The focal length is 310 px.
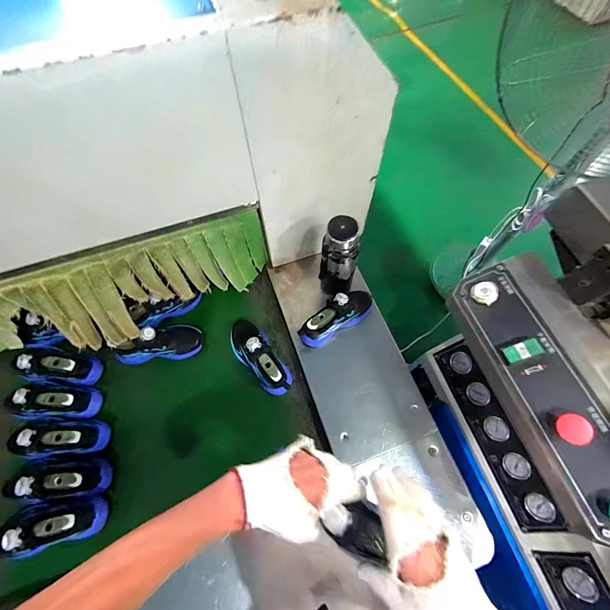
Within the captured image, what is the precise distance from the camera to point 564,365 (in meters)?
0.472

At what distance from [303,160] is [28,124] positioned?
40.8 centimetres

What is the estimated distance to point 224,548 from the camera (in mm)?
605

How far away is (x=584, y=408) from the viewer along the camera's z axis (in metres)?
0.457

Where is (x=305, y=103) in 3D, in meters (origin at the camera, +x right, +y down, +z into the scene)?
(0.001, -0.317, 0.492)

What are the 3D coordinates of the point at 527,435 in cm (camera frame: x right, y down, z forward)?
(35.5, 20.7, 49.8)

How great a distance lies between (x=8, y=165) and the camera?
19.07 inches

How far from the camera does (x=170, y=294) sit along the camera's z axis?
71.0 centimetres

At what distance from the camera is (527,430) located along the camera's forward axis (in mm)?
496

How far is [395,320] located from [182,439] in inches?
45.94

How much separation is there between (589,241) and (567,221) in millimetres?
54

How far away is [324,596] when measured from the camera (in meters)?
0.638

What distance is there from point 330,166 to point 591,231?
0.452 meters

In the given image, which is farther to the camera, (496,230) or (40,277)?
(496,230)

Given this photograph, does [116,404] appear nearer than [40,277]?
No

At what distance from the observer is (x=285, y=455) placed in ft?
1.320

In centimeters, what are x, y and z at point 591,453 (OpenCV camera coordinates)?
(39.4, 20.4, 43.0)

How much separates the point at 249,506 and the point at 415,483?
0.727 ft

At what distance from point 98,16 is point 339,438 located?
6.219 feet

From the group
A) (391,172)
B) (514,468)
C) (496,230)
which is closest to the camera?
(514,468)

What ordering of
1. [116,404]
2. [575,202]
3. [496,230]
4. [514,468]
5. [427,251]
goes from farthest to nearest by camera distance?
[427,251], [496,230], [116,404], [514,468], [575,202]

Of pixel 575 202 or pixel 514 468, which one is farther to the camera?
pixel 514 468

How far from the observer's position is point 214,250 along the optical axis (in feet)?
2.381
